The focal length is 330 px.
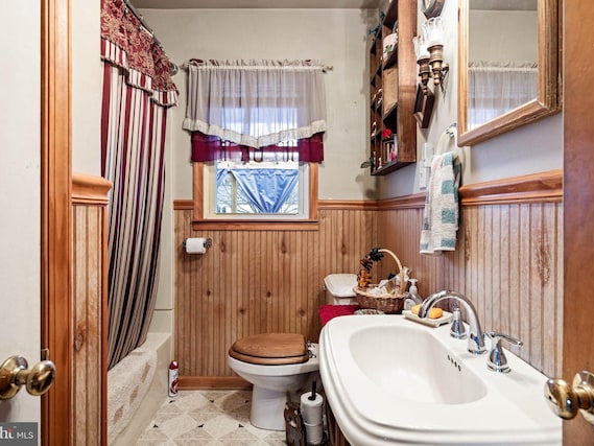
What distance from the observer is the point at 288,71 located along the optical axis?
7.47 ft

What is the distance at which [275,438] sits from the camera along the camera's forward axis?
5.78 ft

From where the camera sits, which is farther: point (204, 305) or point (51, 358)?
point (204, 305)

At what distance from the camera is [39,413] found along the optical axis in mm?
644

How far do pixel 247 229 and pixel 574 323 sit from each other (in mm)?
2014

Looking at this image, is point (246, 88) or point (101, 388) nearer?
point (101, 388)

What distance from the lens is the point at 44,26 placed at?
630 mm

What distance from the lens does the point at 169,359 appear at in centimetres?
225

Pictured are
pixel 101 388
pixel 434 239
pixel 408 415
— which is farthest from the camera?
pixel 434 239

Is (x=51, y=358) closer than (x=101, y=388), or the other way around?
(x=51, y=358)

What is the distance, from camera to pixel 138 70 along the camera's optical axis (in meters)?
1.73

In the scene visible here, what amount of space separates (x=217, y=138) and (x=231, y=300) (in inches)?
44.2

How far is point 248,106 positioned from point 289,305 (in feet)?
4.59

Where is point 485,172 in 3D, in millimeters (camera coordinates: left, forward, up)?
(-590, 1037, 157)

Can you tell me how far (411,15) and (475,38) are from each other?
61cm

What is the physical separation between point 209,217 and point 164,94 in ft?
2.77

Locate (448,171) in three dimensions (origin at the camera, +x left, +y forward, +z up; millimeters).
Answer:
(-526, 1156, 178)

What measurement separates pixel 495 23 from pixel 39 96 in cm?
118

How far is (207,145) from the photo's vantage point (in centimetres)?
230

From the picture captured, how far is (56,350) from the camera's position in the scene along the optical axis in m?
0.68

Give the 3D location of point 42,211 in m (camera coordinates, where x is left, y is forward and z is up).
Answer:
(0.47, 0.63, 0.02)

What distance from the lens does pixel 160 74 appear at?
2.05m

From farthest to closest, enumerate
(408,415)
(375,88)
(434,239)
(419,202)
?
(375,88) → (419,202) → (434,239) → (408,415)
